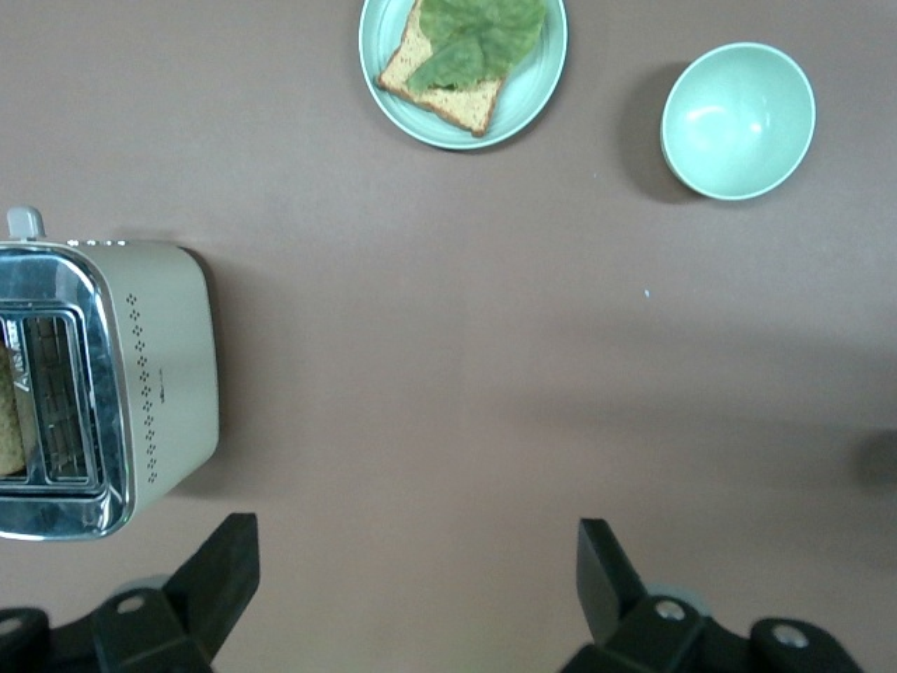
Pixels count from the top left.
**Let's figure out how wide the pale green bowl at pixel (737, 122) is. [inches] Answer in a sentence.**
Measured across, the pale green bowl at pixel (737, 122) comes to 5.5 in.

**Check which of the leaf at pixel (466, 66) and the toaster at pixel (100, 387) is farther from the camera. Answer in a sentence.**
Of the leaf at pixel (466, 66) and the toaster at pixel (100, 387), the more remote from the camera is the leaf.

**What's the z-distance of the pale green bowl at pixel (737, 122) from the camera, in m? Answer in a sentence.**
From the lens, the pale green bowl at pixel (737, 122) is about 0.532 m away.

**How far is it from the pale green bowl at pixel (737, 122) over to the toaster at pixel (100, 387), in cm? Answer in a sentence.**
The pale green bowl at pixel (737, 122) and the toaster at pixel (100, 387) sit about 62.7 cm from each other.

